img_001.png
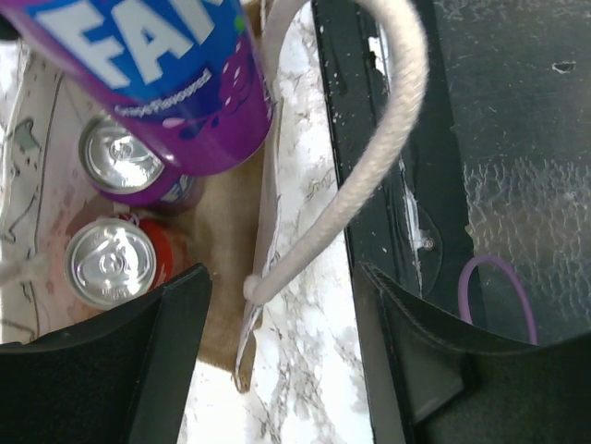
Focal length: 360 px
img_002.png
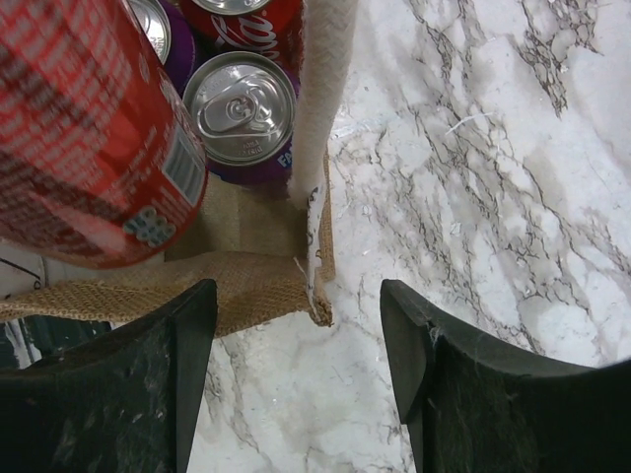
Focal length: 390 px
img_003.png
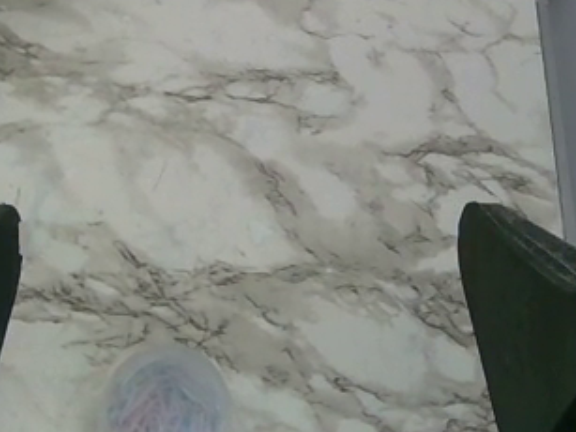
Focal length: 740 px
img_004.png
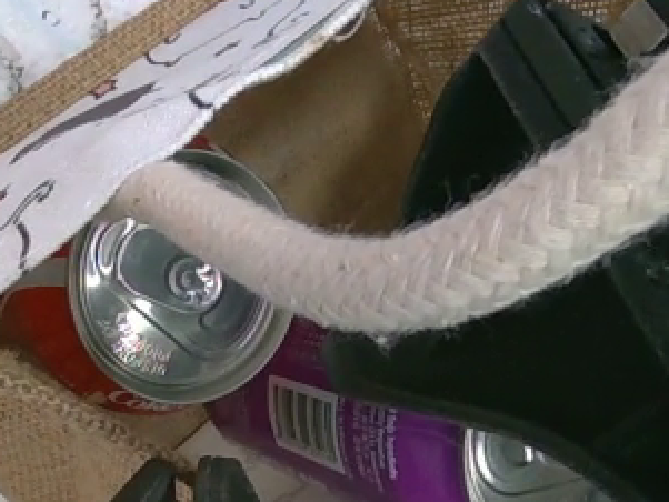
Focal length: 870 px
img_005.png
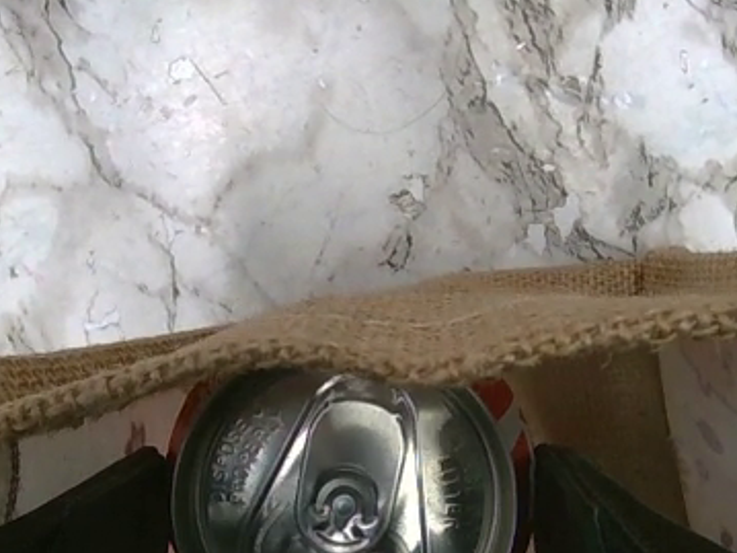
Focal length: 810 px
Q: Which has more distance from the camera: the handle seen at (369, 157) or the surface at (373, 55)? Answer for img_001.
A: surface at (373, 55)
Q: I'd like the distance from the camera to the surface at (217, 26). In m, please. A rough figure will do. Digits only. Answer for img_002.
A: 0.19
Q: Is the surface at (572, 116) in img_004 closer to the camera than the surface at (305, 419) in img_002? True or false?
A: true
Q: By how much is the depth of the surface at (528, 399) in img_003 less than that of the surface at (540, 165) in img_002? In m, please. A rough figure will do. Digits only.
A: 0.18
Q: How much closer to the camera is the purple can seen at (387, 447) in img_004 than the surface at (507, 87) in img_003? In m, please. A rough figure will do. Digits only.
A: 0.38
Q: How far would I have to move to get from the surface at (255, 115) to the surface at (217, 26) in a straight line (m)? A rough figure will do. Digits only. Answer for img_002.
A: 0.05
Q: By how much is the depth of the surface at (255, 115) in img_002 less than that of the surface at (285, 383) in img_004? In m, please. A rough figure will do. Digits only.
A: 0.03
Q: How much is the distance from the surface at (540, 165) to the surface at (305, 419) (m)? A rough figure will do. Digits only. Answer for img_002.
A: 0.26
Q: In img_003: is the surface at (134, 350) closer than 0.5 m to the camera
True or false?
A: true
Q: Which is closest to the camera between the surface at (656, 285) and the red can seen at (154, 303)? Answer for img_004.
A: surface at (656, 285)
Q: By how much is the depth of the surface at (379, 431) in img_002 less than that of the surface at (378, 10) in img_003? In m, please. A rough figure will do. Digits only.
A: 0.26
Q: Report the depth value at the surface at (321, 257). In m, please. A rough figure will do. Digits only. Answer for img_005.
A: 0.24
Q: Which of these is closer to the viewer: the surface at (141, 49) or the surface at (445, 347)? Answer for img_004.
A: surface at (445, 347)
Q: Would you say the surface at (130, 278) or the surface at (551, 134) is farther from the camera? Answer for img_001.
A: surface at (551, 134)
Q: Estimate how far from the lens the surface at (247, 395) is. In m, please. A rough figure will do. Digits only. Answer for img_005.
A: 0.12
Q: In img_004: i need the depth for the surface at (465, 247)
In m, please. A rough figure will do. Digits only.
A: 0.09
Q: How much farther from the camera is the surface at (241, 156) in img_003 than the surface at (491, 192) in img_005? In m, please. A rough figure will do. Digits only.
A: 0.23
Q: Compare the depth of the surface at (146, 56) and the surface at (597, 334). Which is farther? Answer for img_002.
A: surface at (597, 334)
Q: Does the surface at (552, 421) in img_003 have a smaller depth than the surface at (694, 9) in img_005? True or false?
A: true
